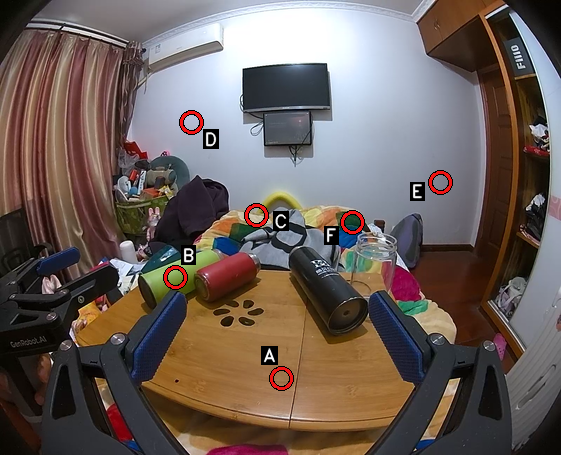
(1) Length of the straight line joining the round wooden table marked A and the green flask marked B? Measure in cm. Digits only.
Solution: 24.2
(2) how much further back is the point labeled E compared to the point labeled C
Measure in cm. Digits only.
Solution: 43.2
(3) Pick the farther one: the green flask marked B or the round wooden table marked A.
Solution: green flask
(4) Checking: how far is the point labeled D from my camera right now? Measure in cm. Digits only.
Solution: 180.0
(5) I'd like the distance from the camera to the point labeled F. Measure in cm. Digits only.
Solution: 97.4
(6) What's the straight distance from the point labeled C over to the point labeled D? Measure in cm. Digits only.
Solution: 135.1
